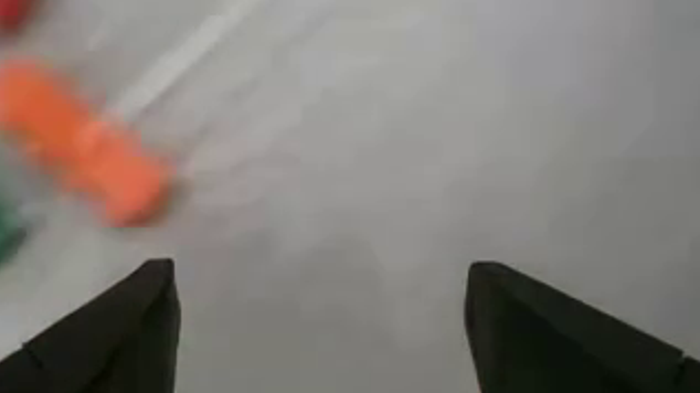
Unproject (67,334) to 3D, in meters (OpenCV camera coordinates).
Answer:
(-0.031, 0.015, 0.076)

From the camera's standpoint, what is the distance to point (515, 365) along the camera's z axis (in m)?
0.092

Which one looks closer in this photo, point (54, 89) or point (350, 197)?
point (54, 89)

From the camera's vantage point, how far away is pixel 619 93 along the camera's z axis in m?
0.278

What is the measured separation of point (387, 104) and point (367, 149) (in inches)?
0.70

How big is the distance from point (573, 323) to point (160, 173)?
0.508 feet

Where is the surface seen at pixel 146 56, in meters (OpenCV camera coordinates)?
(-0.073, -0.050, 0.248)

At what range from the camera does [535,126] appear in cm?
27.2

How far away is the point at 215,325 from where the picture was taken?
0.246m

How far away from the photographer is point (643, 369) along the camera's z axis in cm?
7.5

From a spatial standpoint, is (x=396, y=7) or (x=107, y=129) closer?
(x=107, y=129)

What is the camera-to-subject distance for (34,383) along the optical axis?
65mm

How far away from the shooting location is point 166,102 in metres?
0.248

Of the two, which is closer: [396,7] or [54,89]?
[54,89]

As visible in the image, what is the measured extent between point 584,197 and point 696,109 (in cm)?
5.5

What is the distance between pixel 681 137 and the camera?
281mm

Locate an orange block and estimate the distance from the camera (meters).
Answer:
(78, 146), 0.210 meters

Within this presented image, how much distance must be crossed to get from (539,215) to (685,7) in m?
0.097
